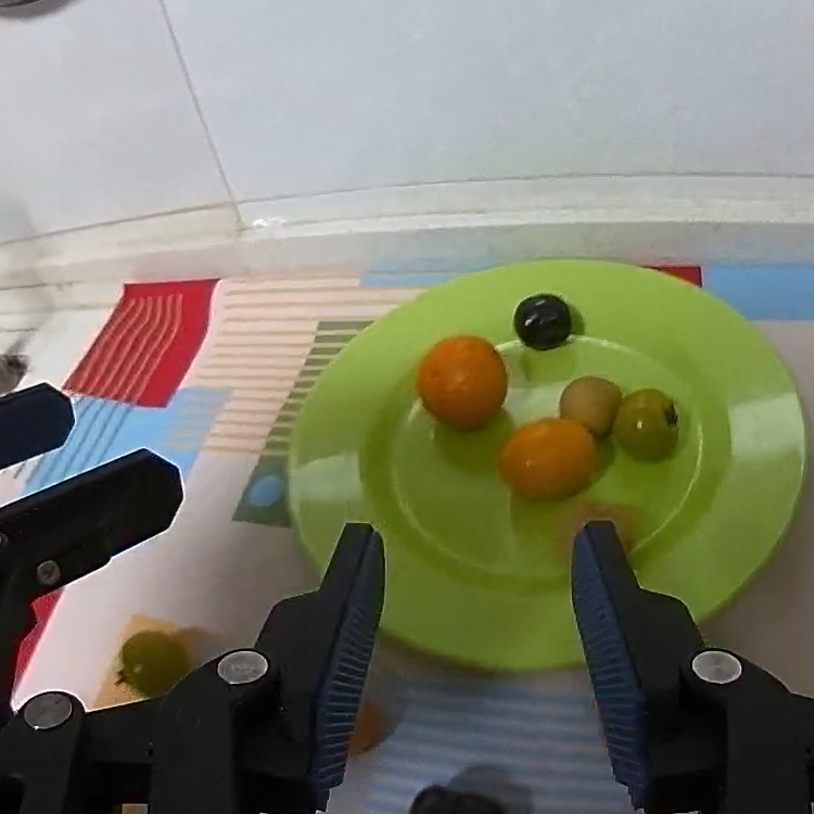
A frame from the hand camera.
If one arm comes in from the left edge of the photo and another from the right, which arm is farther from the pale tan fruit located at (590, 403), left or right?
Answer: left
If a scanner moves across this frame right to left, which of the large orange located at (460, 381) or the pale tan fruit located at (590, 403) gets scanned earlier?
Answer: the pale tan fruit
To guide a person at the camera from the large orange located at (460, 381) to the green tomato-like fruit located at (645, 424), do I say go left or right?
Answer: right
